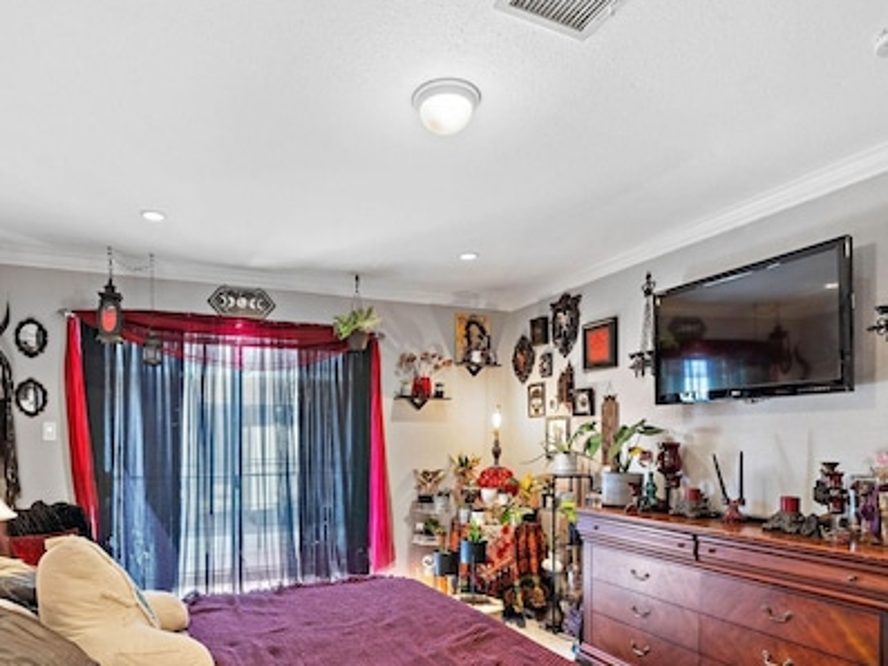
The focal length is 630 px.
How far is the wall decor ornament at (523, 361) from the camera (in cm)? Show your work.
Edge pixels: (527, 336), (518, 381)
Real size ≈ 37.5 cm
Size in pixels = √((527 − 518)² + (381 − 336)²) = 46 px
Distance from the camera = focal length × real size ÷ size in pixels = 630 × 37.5 ÷ 46 = 513.6 cm
